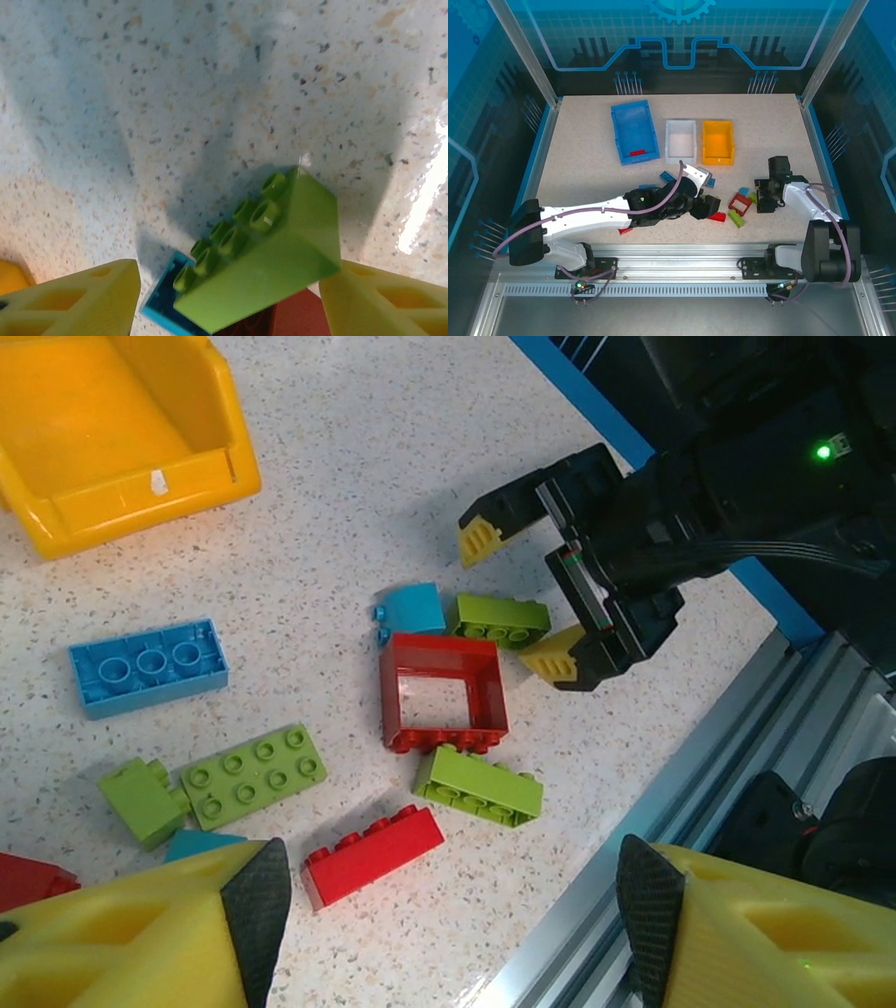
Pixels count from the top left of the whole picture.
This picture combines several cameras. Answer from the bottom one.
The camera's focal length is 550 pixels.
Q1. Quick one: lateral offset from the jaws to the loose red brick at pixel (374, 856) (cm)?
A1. left 3.7

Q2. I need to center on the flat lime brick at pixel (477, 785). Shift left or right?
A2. right

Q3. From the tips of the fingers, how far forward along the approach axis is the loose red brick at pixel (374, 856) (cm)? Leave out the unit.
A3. 11.6

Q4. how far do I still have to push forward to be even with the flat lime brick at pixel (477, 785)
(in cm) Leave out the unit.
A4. 15.9

